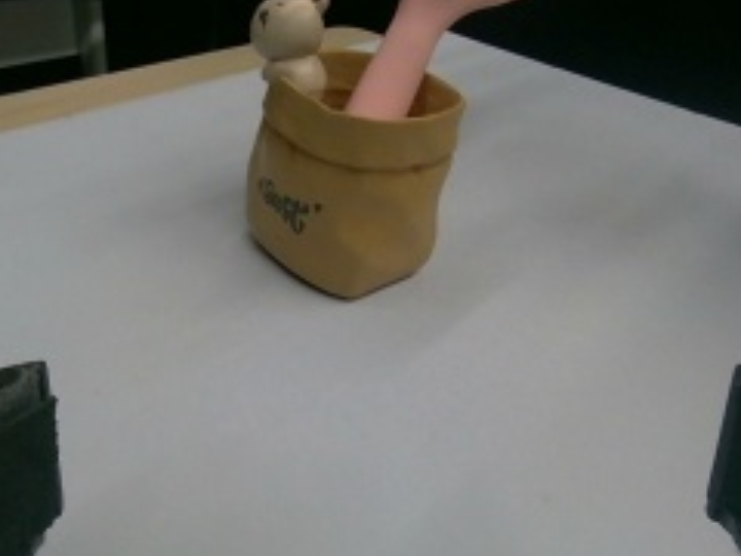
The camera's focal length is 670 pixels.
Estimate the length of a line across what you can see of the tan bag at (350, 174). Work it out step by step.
Real size: about 7.6 cm
Edges: (255, 153), (439, 194)
Size in the image = sqrt((439 - 255)^2 + (194 - 153)^2) = 189 px
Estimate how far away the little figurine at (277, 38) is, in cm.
25.0
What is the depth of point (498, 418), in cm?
23.7
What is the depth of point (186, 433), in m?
0.214
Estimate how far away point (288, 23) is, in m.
0.242
